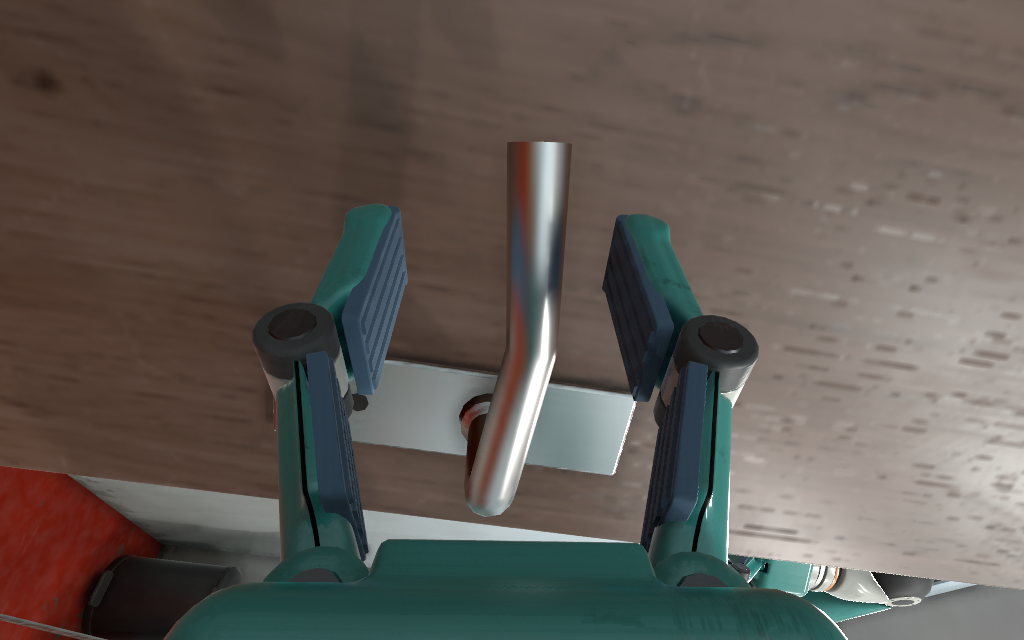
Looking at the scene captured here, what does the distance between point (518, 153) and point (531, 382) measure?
6.1cm

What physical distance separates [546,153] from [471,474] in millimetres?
100

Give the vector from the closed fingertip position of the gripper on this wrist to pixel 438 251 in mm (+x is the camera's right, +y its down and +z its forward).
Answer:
(-27, -14, 64)

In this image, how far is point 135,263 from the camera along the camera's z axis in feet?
0.65

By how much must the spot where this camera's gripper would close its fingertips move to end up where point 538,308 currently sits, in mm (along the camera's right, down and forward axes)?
(8, 9, 4)

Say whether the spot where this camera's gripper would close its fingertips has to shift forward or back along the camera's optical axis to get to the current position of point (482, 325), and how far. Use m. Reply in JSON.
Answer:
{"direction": "forward", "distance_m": 0.076}

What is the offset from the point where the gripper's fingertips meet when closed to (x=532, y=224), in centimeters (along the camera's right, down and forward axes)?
(0.6, -1.3, -0.2)

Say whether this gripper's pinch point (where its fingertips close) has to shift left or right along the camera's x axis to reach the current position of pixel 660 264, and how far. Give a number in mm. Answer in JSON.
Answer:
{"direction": "right", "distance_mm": 35}

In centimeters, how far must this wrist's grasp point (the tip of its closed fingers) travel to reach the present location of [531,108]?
7.6

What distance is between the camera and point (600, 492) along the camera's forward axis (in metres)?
0.24

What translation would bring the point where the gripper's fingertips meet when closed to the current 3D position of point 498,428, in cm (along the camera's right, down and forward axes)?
(-0.3, 4.4, 1.9)

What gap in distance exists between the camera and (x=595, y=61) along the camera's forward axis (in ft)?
0.58

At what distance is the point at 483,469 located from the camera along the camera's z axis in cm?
16.1

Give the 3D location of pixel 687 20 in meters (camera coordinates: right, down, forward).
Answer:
(0.057, -0.098, 0.172)

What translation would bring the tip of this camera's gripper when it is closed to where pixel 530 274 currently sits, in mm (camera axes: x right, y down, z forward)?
(6, 0, 2)

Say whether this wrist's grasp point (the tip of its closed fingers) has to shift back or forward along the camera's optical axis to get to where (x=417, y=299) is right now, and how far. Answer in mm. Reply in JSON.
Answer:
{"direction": "forward", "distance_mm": 71}

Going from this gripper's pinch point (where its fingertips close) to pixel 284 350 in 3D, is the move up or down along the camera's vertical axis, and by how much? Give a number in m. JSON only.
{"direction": "down", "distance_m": 0.017}

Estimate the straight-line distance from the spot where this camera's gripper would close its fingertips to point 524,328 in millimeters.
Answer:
16

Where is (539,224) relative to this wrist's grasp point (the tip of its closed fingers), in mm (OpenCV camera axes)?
(8, -13, -2)
